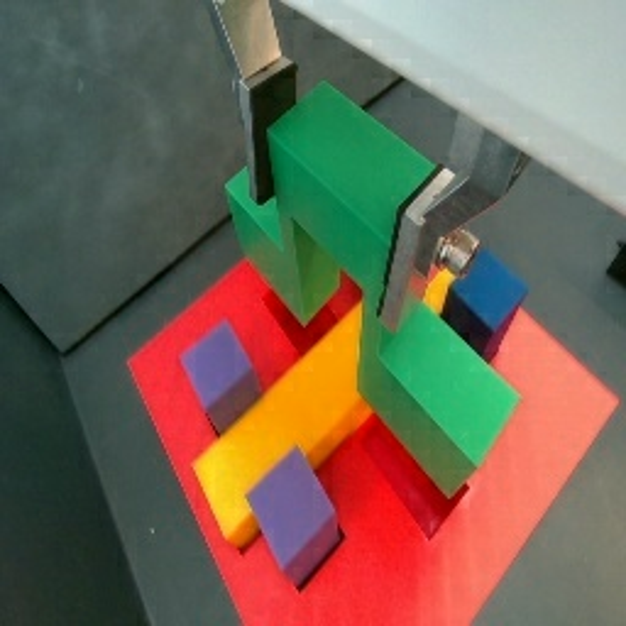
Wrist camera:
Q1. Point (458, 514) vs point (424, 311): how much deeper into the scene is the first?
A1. roughly 0.030 meters

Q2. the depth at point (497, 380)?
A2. roughly 0.166 meters

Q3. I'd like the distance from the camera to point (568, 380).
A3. roughly 0.237 meters

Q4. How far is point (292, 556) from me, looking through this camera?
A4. roughly 0.164 meters

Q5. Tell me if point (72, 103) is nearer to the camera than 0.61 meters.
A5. yes

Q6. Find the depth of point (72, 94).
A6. roughly 0.331 meters

